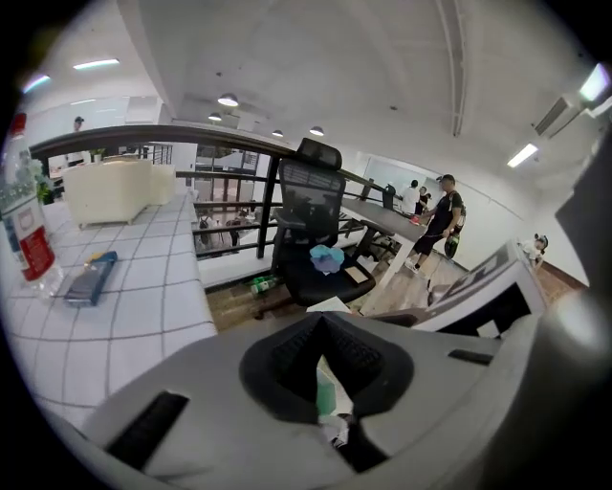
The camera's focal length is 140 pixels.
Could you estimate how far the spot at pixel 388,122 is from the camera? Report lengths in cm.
around 311.4 centimeters

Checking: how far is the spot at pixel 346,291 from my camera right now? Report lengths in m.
around 0.641 meters

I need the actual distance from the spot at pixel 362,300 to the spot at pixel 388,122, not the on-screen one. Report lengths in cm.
around 458.8 centimeters

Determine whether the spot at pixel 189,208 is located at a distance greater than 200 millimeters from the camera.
yes

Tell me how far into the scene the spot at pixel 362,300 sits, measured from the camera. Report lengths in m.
around 1.208 meters

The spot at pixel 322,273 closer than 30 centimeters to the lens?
no

